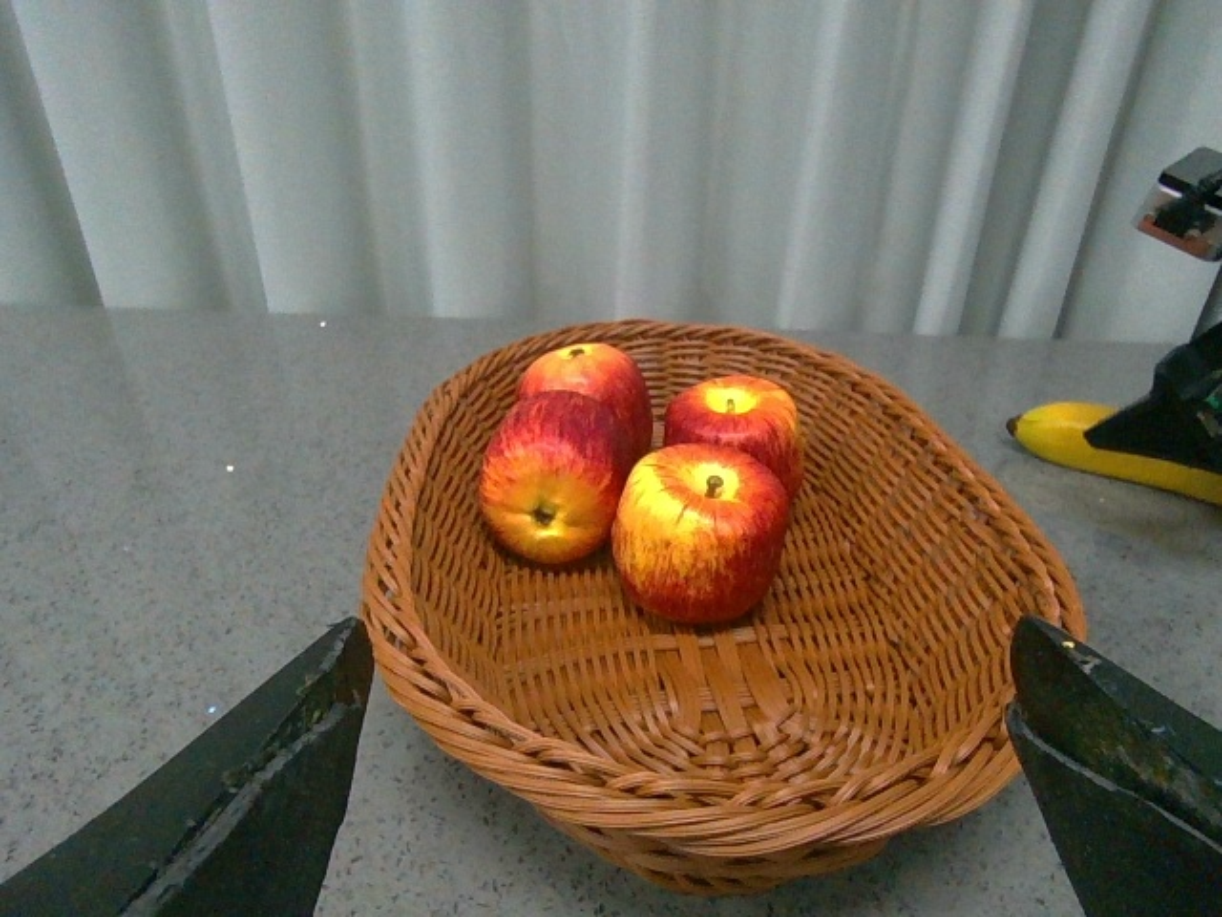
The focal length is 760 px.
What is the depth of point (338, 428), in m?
0.482
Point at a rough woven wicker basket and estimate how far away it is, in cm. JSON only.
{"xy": [749, 755], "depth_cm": 25.3}
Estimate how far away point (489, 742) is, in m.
0.187
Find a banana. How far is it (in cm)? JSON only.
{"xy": [1054, 428], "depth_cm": 45.0}
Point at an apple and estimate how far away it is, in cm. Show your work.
Pixel: (701, 516)
Endpoints: (677, 619), (721, 445)
Size in the image = √((721 - 677)² + (619 - 445)²) = 179 px
Actual size ≈ 7.1 cm
Distance = focal length × actual size / size in the image = 760 × 7.1 / 179 = 30.1 cm
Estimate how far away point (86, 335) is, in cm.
62.6
